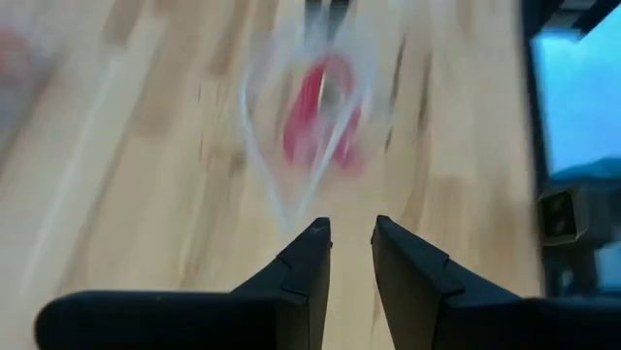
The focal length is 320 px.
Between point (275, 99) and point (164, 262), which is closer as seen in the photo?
point (164, 262)

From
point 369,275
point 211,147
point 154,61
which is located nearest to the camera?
point 369,275

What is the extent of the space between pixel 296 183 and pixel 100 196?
194mm

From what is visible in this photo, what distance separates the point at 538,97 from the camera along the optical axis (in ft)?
1.09

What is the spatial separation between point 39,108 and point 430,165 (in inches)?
16.72

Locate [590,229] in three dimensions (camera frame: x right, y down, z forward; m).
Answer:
(0.207, 0.038, 0.231)

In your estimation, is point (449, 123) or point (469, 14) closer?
point (449, 123)

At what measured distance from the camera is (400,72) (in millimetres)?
347

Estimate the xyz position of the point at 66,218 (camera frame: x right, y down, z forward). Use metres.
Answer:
(-0.238, 0.039, 0.300)

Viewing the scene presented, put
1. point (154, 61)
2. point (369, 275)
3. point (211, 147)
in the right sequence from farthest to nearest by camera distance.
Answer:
point (154, 61) → point (211, 147) → point (369, 275)

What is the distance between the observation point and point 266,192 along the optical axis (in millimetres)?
304

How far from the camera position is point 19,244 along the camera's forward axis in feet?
0.96

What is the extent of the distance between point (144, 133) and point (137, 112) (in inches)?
1.14

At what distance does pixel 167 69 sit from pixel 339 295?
12.05 inches

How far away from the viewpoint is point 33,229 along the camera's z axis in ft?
0.97

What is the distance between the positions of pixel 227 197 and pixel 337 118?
0.452 feet

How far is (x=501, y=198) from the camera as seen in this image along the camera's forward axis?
295 millimetres

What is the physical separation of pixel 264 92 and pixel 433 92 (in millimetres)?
182

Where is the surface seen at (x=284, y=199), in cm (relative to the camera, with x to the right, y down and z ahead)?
(-2.7, 2.1, 30.1)

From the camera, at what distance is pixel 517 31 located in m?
0.36

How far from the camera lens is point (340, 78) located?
346 millimetres

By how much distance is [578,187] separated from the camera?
245 mm

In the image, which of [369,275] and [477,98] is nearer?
[369,275]
